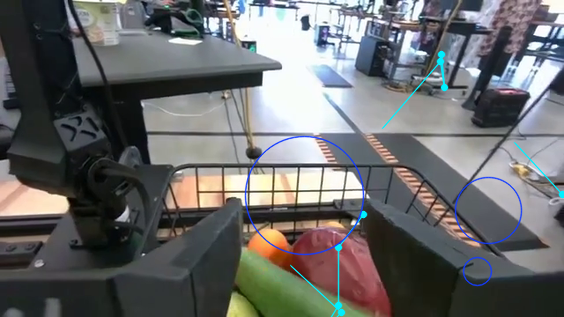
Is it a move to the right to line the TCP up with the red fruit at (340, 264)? yes
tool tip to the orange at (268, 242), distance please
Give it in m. 0.169 meters
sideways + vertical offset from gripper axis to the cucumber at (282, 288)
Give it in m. 0.009 meters left / 0.104 meters down
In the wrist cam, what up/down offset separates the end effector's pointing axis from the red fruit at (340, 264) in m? 0.097 meters down
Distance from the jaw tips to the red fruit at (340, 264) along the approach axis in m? 0.082 meters
